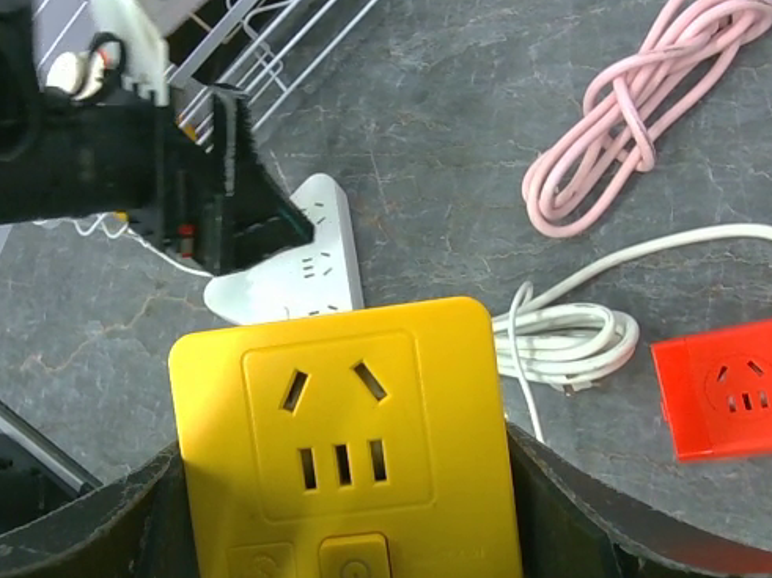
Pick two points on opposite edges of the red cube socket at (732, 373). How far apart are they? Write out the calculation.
True span ≈ 5.9 cm
Edge pixels: (724, 328), (748, 455)
Span in the image = √((748 − 724)² + (455 − 328)²) = 129 px
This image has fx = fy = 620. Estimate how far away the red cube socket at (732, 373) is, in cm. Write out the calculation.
Distance from the camera = focal length × true span / span in the image = 620 × 5.9 / 129 = 28.4 cm
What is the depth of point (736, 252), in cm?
34.5
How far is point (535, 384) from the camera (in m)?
0.384
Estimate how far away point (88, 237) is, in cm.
63.8
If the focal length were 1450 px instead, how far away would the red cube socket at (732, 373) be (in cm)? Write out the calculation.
Distance from the camera = focal length × true span / span in the image = 1450 × 5.9 / 129 = 66.3 cm
